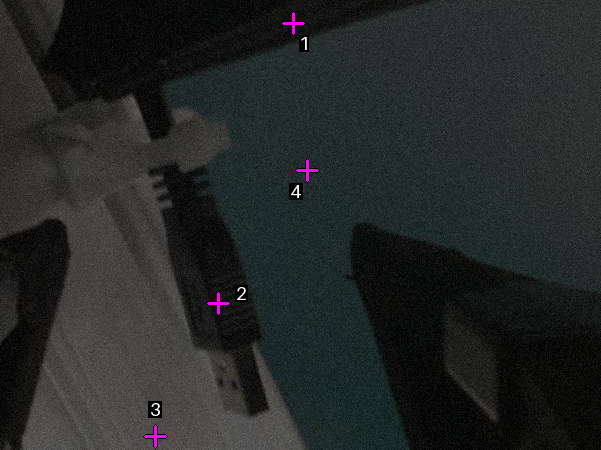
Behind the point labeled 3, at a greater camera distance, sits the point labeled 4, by 0.07 m.
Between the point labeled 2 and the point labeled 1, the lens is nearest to the point labeled 1.
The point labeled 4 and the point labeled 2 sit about 0.12 m from each other.
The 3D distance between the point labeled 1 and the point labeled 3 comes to 0.11 m.
